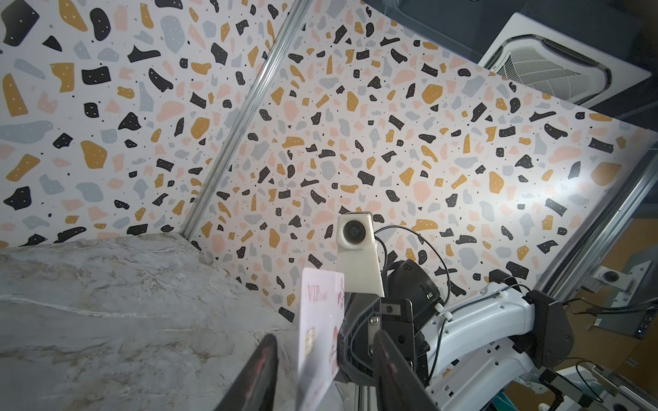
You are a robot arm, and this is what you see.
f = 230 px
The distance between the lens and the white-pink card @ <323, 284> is 5 inches.
